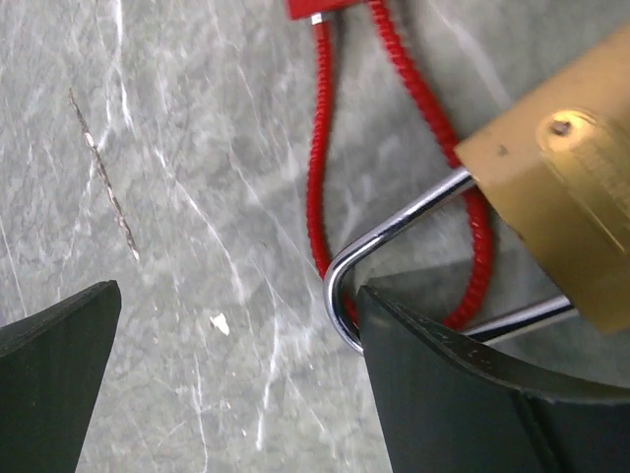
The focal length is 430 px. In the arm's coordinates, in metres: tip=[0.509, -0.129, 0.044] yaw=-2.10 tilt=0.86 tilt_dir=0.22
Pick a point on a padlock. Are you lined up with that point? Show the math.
Padlock: pixel (571, 160)
Spot straight below the gripper: (289, 265)
Error right in the image ≈ 0.086 m
Error up in the image ≈ 0.051 m
Image right, in the arm's axes = (cos(yaw), sin(yaw)) = (cos(-2.10), sin(-2.10)) = (-0.505, -0.863)
Image up, in the arm's axes = (-sin(yaw), cos(yaw)) = (0.863, -0.505)
Move = error right × image right + error up × image up = 0.086 × (-0.505, -0.863) + 0.051 × (0.863, -0.505) = (0.001, -0.100) m
New position = tip + move = (0.509, -0.129) + (0.001, -0.100) = (0.510, -0.229) m
Length of the move = √(0.001² + (-0.100)²) = 0.100 m
Lined up (within 0.02 m)? 0.100 ≥ 0.02, so no
